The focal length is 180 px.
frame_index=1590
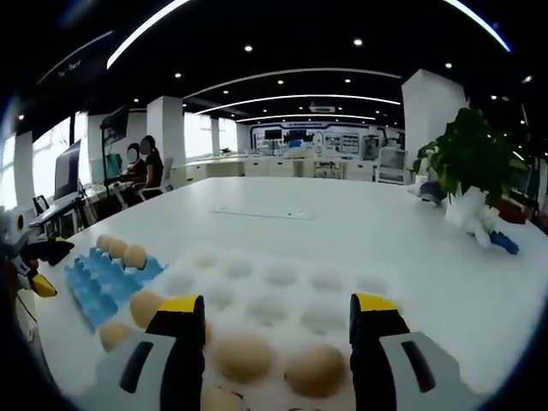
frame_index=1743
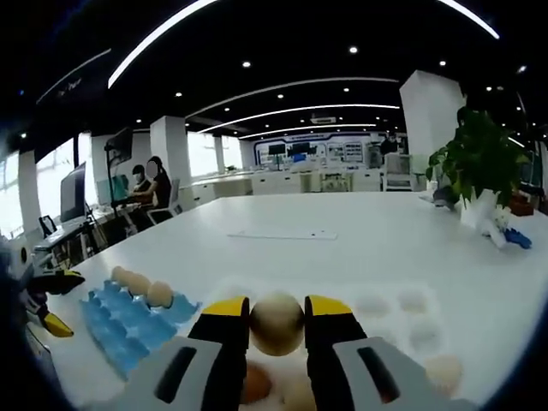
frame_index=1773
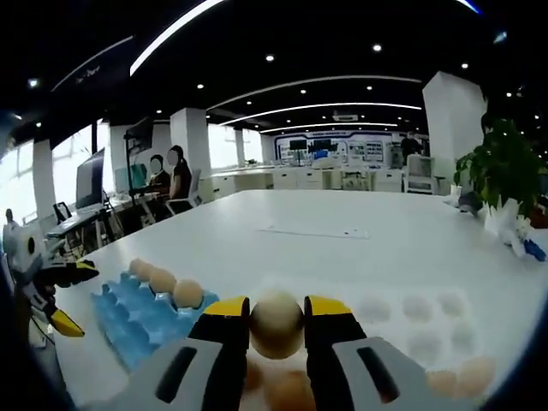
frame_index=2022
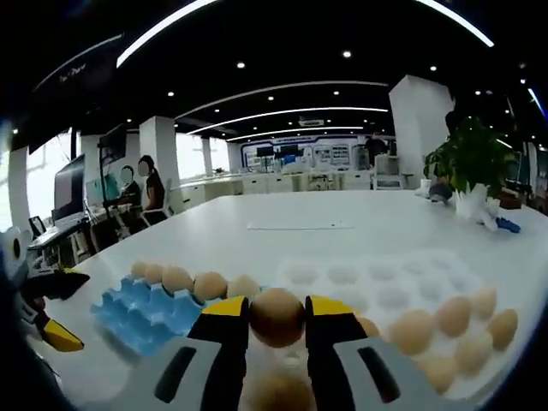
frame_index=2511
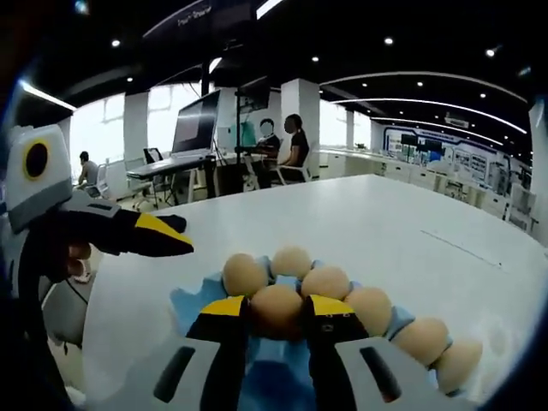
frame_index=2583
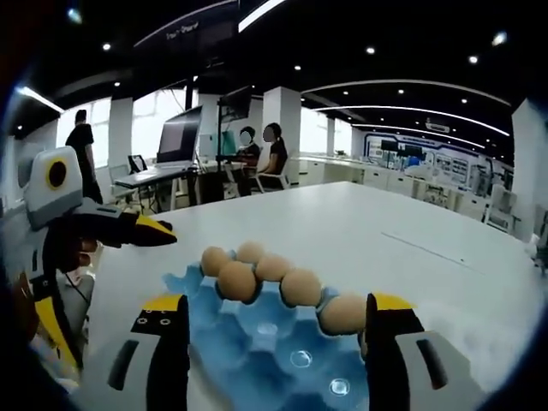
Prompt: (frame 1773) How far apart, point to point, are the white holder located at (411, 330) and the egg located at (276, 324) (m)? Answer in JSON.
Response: {"estimate_m": 0.14}

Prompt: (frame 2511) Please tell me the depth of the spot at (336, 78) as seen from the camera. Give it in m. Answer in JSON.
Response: {"estimate_m": 3.41}

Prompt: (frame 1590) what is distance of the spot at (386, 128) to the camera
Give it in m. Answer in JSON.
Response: {"estimate_m": 5.17}

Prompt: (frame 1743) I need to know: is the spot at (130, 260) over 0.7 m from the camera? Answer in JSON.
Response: {"estimate": false}

